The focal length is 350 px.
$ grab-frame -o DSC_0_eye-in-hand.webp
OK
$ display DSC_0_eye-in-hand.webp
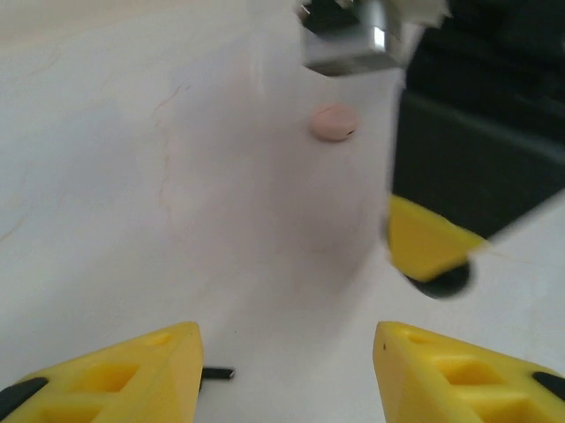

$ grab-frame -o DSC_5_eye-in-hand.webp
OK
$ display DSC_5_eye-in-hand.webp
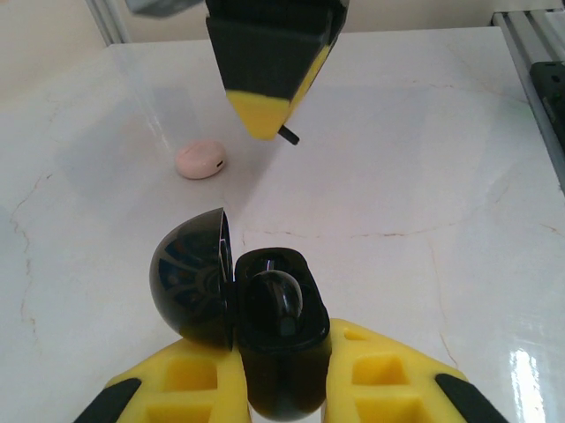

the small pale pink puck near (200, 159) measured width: 0.048 m
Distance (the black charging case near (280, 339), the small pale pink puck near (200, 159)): 0.274 m
